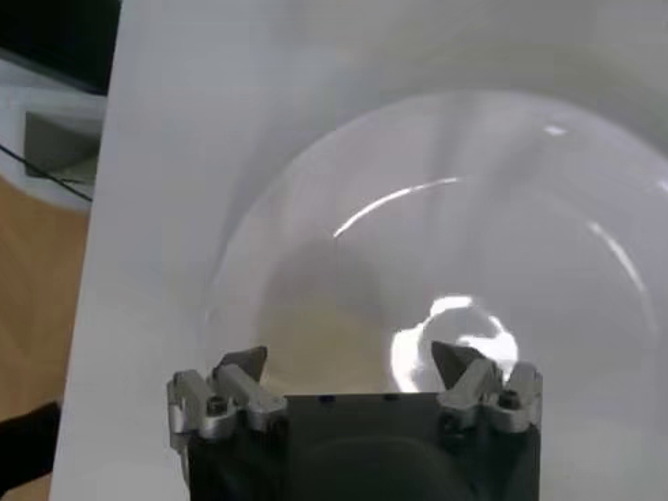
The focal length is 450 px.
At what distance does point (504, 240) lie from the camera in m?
0.267

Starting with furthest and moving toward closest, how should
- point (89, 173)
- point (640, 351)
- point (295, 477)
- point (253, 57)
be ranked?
point (89, 173) > point (253, 57) > point (640, 351) > point (295, 477)

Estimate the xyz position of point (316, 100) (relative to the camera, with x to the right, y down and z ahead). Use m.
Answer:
(-0.011, -0.095, 0.287)

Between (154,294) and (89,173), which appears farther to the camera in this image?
(89,173)

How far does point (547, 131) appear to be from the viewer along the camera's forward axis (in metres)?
0.255

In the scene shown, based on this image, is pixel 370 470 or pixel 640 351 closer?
pixel 370 470

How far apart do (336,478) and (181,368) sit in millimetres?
201

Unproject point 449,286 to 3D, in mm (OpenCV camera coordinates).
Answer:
(70, 22, 270)

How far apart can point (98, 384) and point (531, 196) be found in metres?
0.298

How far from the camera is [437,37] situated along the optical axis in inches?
11.04

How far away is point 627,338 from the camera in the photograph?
0.258m

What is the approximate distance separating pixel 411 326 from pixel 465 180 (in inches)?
3.65

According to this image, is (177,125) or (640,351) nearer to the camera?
(640,351)

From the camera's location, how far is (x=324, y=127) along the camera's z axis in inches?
11.27

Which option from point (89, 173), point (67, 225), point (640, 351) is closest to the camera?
point (640, 351)

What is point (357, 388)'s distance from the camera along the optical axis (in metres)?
0.272

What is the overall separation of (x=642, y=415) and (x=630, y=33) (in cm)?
22.7

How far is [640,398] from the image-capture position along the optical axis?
25.7cm

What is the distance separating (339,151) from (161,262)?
136mm

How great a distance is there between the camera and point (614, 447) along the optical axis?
25.8 centimetres

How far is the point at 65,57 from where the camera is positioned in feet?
2.376

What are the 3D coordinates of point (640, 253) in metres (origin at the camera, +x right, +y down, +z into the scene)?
(0.177, 0.002, 0.257)
